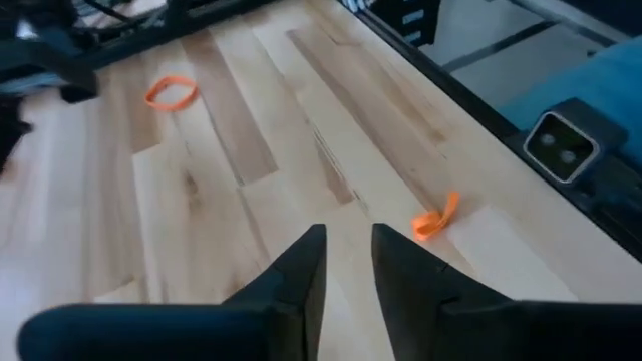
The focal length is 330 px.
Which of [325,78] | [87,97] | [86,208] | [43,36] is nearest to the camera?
[87,97]

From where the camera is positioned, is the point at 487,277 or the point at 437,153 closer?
the point at 487,277

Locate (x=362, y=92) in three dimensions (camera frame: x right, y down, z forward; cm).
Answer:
(4.2, -9.5, 34.3)

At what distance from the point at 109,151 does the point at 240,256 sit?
8.23 inches

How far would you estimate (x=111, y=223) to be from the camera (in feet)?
0.96

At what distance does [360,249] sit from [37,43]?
245 millimetres

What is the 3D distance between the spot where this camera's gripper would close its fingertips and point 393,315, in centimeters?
3.1

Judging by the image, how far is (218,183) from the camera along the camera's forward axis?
0.988ft

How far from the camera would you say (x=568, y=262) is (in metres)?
0.22

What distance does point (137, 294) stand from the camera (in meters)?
0.25

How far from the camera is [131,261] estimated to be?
0.27 metres

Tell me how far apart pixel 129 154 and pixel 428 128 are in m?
0.30

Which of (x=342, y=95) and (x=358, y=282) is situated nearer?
(x=358, y=282)

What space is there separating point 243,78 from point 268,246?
0.22 meters

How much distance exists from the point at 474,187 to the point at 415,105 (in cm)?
10.5

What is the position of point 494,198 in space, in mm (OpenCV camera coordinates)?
(134, 12, 253)

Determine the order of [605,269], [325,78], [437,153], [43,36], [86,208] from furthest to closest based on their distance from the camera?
[43,36] > [325,78] > [86,208] > [437,153] > [605,269]

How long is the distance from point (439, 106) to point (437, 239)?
5.56 inches

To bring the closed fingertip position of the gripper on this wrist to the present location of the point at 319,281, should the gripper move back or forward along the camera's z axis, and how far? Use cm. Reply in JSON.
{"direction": "back", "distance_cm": 3.5}

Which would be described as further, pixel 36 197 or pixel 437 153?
pixel 36 197

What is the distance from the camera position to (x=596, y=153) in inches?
8.53

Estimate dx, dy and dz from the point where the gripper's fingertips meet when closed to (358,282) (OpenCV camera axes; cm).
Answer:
(1.5, 5.1, 12.1)

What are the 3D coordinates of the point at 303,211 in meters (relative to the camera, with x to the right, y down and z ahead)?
(-0.016, 0.023, 0.271)

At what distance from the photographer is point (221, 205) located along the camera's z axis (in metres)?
0.29

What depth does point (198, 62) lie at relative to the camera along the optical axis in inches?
16.47

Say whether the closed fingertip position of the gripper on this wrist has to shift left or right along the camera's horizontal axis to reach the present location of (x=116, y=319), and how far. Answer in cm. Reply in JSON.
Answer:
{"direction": "left", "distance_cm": 3.2}

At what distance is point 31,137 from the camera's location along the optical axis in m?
0.38
